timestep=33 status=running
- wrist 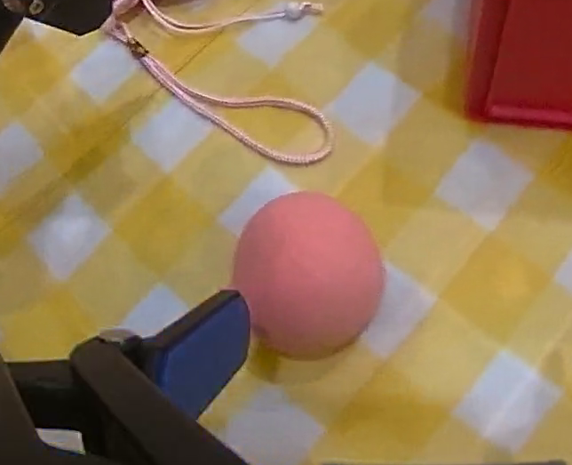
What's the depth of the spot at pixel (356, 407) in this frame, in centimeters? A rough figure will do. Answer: 22 cm.
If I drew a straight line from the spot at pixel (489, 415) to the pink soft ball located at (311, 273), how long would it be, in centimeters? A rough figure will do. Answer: 8 cm.
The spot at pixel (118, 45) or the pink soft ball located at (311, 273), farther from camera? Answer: The spot at pixel (118, 45).
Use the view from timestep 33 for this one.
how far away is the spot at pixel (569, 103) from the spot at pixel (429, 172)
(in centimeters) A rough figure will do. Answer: 6 cm.
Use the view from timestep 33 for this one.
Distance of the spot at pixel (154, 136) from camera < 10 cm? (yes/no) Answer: No.
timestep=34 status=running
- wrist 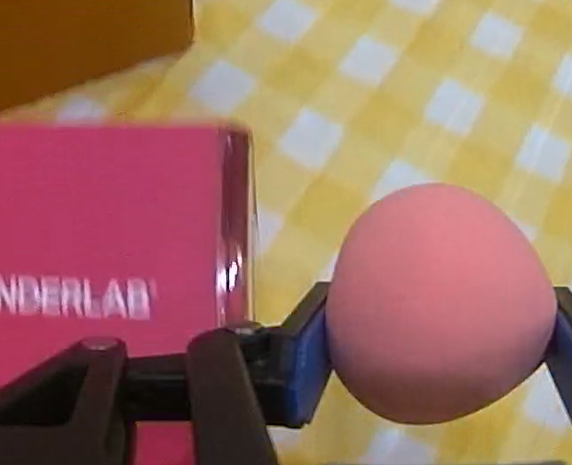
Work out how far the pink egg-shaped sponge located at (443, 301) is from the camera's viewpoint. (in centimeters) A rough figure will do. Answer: 12 cm.
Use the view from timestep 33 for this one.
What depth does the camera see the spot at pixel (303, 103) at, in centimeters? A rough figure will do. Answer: 26 cm.
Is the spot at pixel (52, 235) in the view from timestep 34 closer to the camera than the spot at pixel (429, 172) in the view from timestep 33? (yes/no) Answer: Yes.
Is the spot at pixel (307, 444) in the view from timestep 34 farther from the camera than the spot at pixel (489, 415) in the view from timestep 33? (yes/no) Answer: Yes.
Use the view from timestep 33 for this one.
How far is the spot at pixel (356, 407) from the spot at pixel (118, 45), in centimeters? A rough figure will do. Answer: 18 cm.
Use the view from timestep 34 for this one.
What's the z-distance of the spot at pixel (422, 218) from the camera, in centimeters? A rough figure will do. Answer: 13 cm.
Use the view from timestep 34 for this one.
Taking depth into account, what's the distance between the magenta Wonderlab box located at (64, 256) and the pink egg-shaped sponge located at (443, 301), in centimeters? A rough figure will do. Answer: 11 cm.
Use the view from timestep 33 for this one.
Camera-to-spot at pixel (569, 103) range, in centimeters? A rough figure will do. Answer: 23 cm.
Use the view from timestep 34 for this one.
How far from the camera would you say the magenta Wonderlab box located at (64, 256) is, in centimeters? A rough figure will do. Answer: 18 cm.
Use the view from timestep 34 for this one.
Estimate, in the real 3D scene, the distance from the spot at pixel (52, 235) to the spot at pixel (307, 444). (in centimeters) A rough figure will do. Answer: 14 cm.
